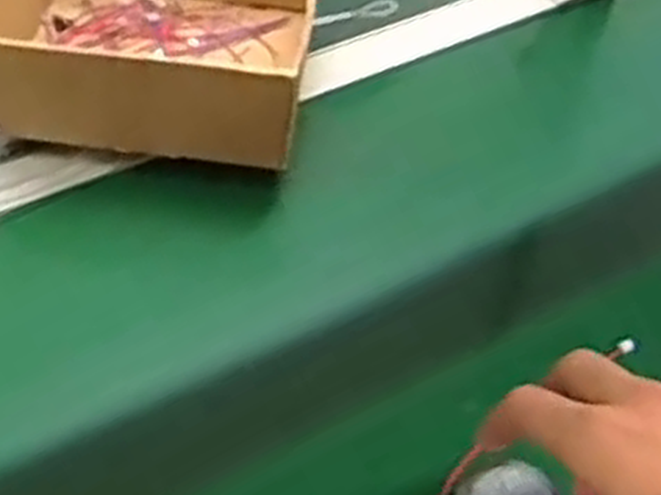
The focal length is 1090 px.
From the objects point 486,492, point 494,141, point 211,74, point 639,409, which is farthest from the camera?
point 494,141

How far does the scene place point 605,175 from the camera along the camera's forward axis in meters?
0.939

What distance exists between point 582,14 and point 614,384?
21.60 inches

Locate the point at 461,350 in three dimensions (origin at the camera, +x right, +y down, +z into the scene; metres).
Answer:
(0.110, 0.087, 0.921)

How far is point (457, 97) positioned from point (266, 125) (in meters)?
0.263

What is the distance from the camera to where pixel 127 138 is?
0.672 m

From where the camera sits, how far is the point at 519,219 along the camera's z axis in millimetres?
914

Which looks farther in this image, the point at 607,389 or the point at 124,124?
the point at 124,124

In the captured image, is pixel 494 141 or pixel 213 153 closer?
pixel 213 153

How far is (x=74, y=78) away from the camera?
64.6 centimetres

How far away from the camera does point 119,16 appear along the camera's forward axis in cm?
79.0

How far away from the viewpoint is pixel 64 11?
789 millimetres

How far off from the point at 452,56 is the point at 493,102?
0.053m

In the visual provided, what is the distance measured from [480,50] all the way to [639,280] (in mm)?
222

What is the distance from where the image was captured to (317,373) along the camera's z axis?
3.013 feet

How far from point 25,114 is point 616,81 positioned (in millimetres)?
504

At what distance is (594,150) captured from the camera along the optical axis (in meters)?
0.935

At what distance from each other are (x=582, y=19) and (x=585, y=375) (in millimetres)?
530

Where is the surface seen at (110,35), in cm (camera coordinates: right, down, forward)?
(-15.6, -14.9, 77.4)

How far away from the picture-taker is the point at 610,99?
937 mm

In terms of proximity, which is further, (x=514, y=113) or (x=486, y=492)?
(x=514, y=113)

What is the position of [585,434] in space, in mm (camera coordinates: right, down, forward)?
(96, 71, 417)

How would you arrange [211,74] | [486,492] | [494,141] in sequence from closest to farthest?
[486,492]
[211,74]
[494,141]
